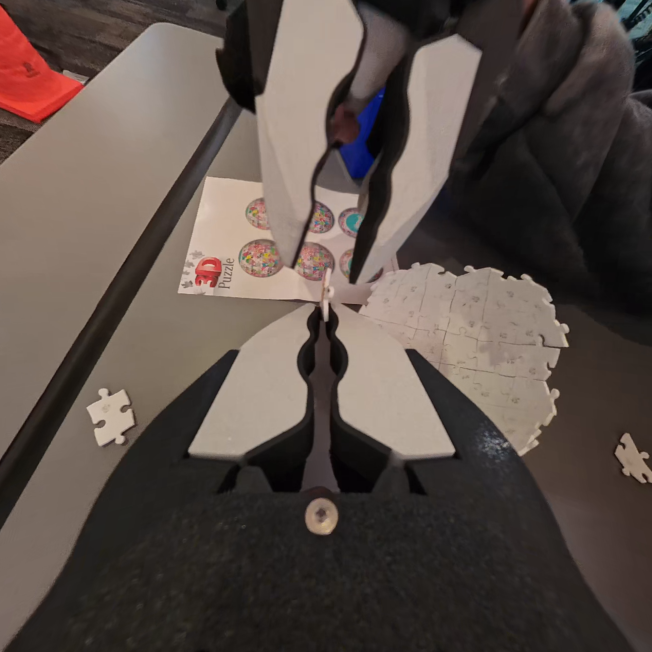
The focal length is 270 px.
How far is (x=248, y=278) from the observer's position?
25.9cm

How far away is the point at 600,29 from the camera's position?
163 millimetres

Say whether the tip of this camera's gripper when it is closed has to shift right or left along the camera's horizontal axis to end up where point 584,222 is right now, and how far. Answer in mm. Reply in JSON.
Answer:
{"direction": "right", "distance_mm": 232}

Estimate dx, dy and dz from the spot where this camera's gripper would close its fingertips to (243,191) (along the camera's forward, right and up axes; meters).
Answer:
(0.158, -0.090, 0.138)

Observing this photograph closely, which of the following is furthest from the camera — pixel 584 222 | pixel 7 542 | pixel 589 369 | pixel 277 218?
pixel 589 369

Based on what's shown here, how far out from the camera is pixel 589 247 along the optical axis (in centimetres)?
25.6

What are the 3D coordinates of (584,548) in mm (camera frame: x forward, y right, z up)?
(207, 196, -169)

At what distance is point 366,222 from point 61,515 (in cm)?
25.1

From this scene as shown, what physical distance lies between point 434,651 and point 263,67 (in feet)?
0.452

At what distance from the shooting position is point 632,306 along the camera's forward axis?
0.965 feet

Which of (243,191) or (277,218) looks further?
(243,191)

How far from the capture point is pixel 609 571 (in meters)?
0.204

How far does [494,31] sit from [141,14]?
8.320 ft

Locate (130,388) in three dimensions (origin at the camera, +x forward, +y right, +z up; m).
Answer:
(0.207, -0.148, -0.047)

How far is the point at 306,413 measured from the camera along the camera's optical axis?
0.072 m

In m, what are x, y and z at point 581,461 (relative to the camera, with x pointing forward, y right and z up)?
(0.234, 0.218, -0.116)

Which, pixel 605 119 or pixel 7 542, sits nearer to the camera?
pixel 7 542

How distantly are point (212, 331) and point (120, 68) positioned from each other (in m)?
0.396

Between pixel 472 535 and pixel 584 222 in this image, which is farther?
pixel 584 222

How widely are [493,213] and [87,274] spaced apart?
37.6 cm

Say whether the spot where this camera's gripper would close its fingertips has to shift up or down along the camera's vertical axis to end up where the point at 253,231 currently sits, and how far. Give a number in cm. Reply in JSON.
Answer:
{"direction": "up", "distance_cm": 8.7}

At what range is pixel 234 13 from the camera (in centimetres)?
11.3

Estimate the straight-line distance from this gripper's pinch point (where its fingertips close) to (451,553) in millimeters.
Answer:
111

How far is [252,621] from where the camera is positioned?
0.038 meters

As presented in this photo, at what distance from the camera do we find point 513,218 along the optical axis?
0.255 metres

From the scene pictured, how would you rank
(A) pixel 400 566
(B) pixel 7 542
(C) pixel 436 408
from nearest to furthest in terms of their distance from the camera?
(A) pixel 400 566, (C) pixel 436 408, (B) pixel 7 542

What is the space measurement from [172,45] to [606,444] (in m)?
0.706
